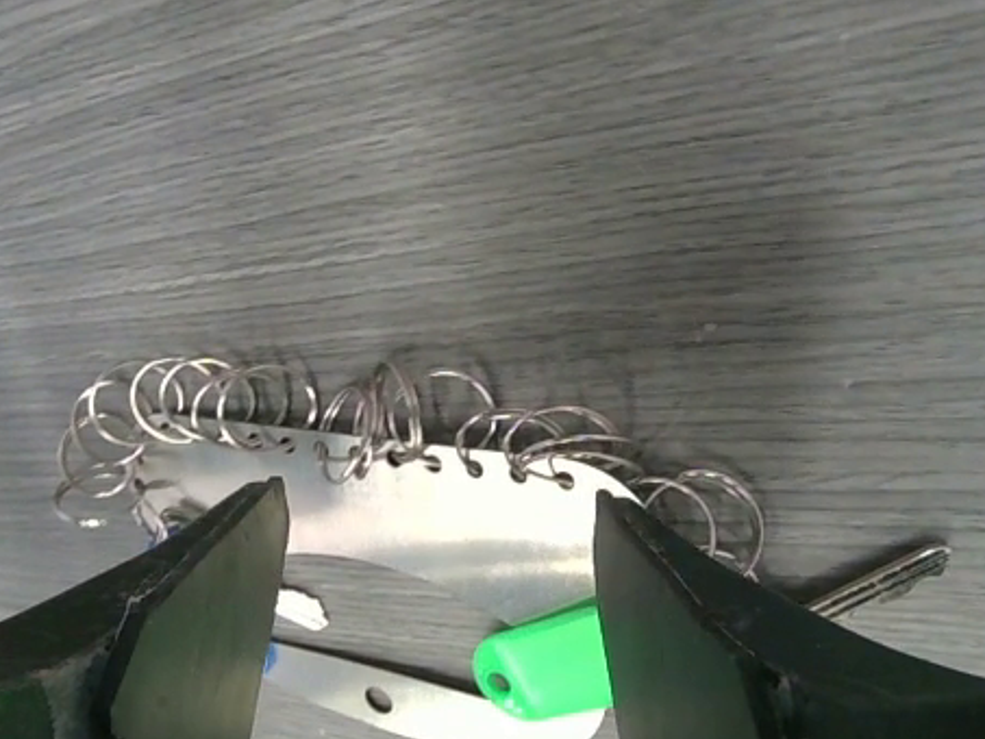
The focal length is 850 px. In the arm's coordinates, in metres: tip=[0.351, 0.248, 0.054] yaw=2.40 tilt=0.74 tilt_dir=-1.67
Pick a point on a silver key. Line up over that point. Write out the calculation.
Silver key: pixel (890, 581)
Spot straight below the gripper: (511, 458)
Offset right in the picture: about 0.072 m
Offset up in the picture: about -0.012 m
Picture right, in the arm's axes = (cos(yaw), sin(yaw)) = (cos(2.40), sin(2.40)) = (-0.737, 0.675)
Picture up, in the arm's axes = (-sin(yaw), cos(yaw)) = (-0.675, -0.737)
Move = offset right * picture right + offset up * picture up = 0.072 * (-0.737, 0.675) + (-0.012) * (-0.675, -0.737) = (-0.045, 0.057) m
Goal = tip + move = (0.351, 0.248) + (-0.045, 0.057) = (0.306, 0.305) m
Length of the move = sqrt((-0.045)^2 + 0.057^2) = 0.073 m
Lined up before moving (within 0.02 m)? 0.073 >= 0.02, so no
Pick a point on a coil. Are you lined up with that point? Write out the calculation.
Coil: pixel (170, 401)
Spot straight below the gripper: (511, 458)
Offset right in the picture: about -0.097 m
Offset up in the picture: about -0.002 m
Picture right, in the arm's axes = (cos(yaw), sin(yaw)) = (cos(2.40), sin(2.40)) = (-0.737, 0.675)
Picture up, in the arm's axes = (-sin(yaw), cos(yaw)) = (-0.675, -0.737)
Move = offset right * picture right + offset up * picture up = -0.097 * (-0.737, 0.675) + (-0.002) * (-0.675, -0.737) = (0.073, -0.064) m
Goal = tip + move = (0.351, 0.248) + (0.073, -0.064) = (0.424, 0.184) m
Length of the move = sqrt(0.073^2 + (-0.064)^2) = 0.097 m
Lined up (within 0.02 m)? 0.097 >= 0.02, so no
